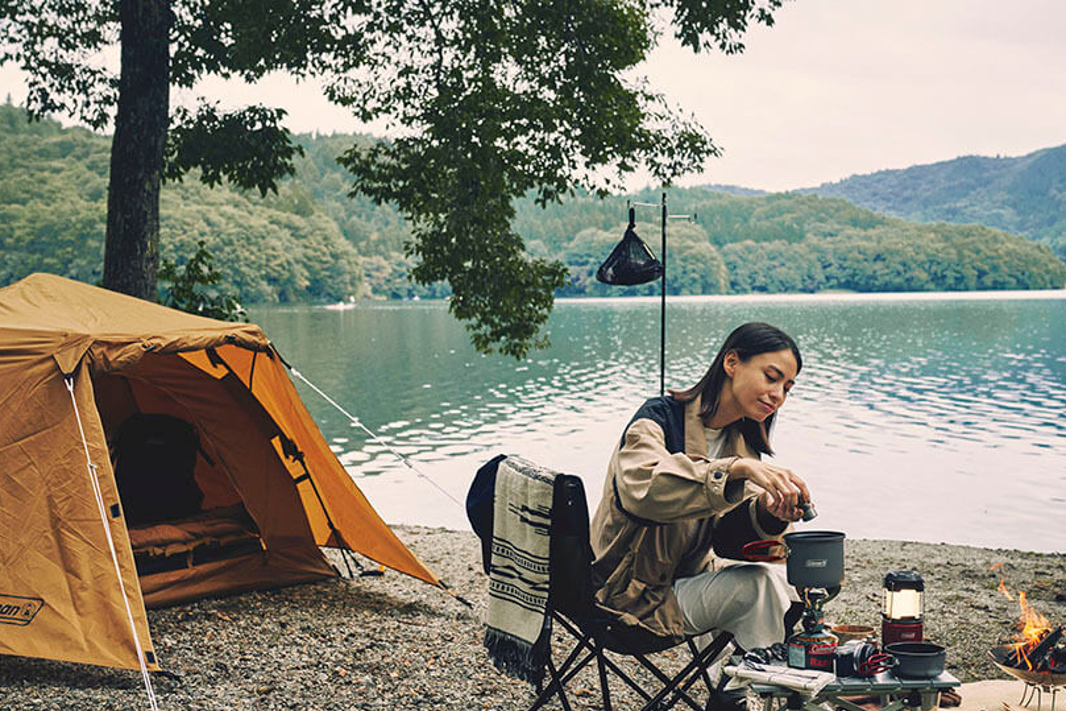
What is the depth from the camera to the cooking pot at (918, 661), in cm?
296.5
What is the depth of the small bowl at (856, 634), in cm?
410.9
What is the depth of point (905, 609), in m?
3.314
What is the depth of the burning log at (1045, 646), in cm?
376.6
